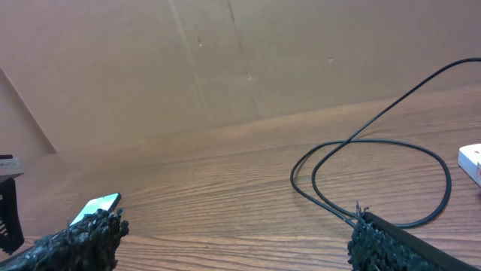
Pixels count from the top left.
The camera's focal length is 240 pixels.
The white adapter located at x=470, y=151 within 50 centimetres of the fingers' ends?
yes

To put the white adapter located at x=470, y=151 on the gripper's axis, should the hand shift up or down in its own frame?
down

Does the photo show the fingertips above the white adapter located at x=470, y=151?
no

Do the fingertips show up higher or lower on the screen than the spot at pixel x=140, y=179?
lower

